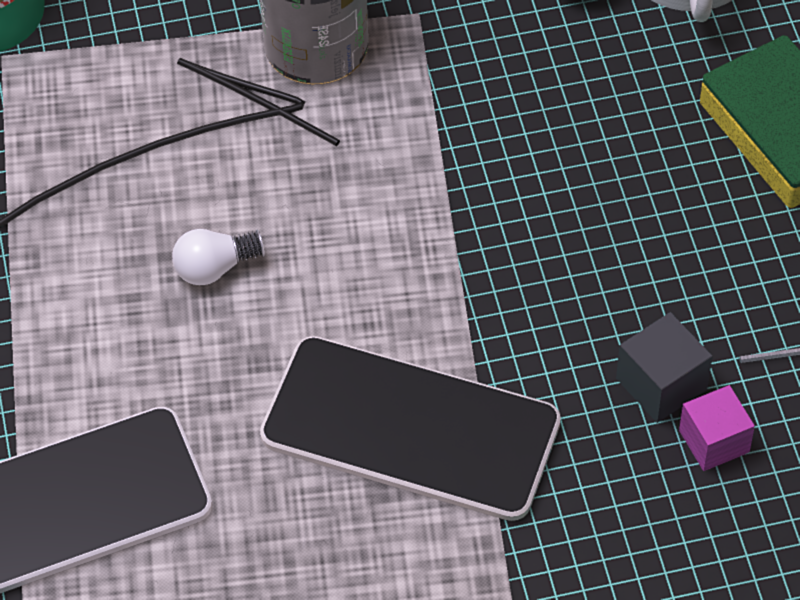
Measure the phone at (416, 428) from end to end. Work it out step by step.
Physical size: about 16.0 cm
Edges: (278, 387), (544, 466)
Size in the image = sqrt((544 - 278)^2 + (466 - 387)^2) = 277 px
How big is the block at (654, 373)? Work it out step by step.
Physical size: about 5.0 cm
Edges: (631, 394), (695, 338)
Size in the image = sqrt((695 - 631)^2 + (394 - 338)^2) = 85 px
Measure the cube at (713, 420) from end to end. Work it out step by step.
Physical size: about 3.9 cm
Edges: (703, 396), (729, 459)
Size in the image = sqrt((729 - 703)^2 + (459 - 396)^2) = 68 px
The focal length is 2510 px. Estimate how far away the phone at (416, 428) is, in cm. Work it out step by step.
Depth = focal length * physical size / size in the image = 2510 * 16.0 / 277 = 145.0 cm
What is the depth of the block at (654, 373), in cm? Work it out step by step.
Depth = focal length * physical size / size in the image = 2510 * 5.0 / 85 = 147.6 cm
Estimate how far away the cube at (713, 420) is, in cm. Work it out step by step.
Depth = focal length * physical size / size in the image = 2510 * 3.9 / 68 = 144.0 cm
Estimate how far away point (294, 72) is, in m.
1.56
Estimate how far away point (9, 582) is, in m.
1.38
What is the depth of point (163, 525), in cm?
139.7
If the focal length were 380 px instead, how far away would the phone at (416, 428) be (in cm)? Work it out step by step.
Depth = focal length * physical size / size in the image = 380 * 16.0 / 277 = 21.9 cm
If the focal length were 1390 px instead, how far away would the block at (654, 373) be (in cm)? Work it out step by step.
Depth = focal length * physical size / size in the image = 1390 * 5.0 / 85 = 81.8 cm
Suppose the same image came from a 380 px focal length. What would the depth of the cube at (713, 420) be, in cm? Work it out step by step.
Depth = focal length * physical size / size in the image = 380 * 3.9 / 68 = 21.8 cm
